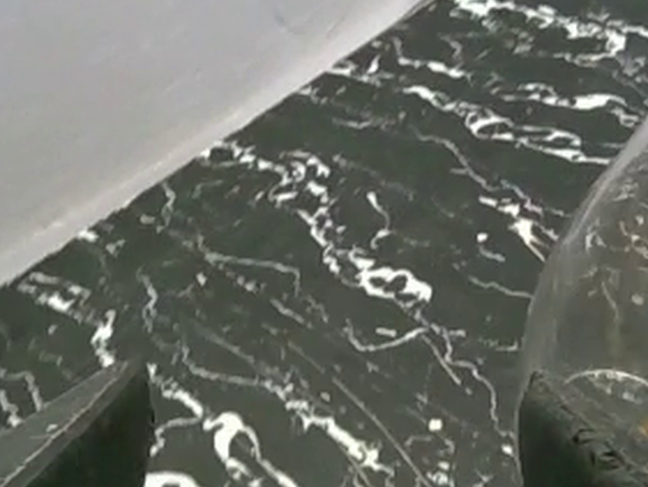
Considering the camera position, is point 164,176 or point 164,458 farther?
point 164,176

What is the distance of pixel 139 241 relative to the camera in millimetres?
545

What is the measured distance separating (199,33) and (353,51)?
135 millimetres

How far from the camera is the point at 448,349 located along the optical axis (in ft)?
1.520

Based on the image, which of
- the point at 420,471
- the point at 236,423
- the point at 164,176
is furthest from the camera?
the point at 164,176

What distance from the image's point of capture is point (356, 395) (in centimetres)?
44.6

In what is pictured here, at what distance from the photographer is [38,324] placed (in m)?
0.501

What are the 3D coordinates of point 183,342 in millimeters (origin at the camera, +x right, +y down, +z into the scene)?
(-75, 53, 481)

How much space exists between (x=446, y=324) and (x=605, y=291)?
296 mm

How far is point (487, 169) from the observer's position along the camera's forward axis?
56.7cm

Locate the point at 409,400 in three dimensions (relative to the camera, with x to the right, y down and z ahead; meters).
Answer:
(0.042, 0.077, 0.441)

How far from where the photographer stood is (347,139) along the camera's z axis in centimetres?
60.2

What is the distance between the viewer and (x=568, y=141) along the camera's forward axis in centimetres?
58.3

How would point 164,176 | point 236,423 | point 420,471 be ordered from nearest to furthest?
point 420,471, point 236,423, point 164,176

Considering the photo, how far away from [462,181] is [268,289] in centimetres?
14.4

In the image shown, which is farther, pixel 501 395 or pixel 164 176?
pixel 164 176

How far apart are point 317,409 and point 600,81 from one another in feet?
1.094

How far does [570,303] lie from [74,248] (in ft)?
1.343

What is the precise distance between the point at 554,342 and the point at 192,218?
387mm

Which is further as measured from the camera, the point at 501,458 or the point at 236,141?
the point at 236,141

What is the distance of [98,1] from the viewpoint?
1.741 feet

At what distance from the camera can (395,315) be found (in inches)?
19.02

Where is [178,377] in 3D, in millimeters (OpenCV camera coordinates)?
(-74, 69, 463)
